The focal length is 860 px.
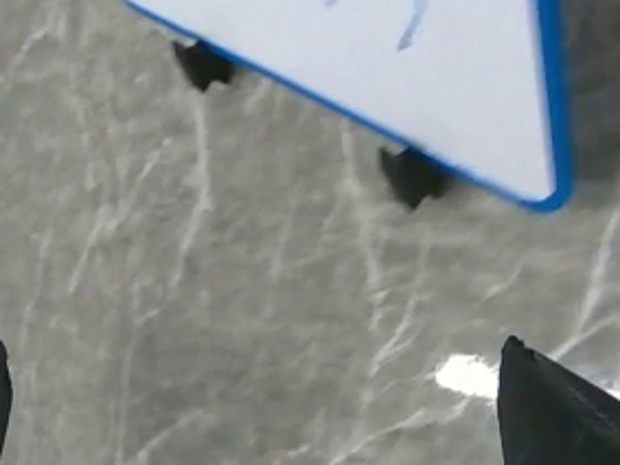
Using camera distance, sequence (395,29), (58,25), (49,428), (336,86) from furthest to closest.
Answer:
(49,428) → (58,25) → (336,86) → (395,29)

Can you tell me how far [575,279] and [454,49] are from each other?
0.108m

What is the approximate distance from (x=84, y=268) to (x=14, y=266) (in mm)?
107

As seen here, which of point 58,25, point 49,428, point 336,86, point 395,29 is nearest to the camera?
point 395,29

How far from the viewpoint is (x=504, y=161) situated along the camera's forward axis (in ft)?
0.997

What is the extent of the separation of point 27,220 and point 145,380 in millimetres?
173

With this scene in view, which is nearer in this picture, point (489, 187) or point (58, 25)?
point (489, 187)

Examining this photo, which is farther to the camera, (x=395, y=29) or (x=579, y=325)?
(x=579, y=325)

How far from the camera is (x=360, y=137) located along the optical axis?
400 mm

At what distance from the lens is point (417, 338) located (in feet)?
1.278

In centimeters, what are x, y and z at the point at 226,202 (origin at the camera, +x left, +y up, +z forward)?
(4.6, 1.6, 47.3)

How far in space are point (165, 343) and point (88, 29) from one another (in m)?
0.207

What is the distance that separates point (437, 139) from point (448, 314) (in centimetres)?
8.6

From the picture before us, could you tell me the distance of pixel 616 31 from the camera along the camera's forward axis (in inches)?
12.20

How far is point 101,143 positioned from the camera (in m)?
0.554

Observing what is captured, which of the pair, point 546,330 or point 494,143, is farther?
point 546,330

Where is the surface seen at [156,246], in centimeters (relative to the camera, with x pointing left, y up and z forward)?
(9.4, -0.9, 52.4)

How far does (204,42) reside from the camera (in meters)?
0.437

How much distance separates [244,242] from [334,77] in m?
0.139

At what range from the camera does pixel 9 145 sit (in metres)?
0.647

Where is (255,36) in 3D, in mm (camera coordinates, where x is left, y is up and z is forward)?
(24, 87, 383)

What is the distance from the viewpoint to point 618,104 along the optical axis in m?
0.313

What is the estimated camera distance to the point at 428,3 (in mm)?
273
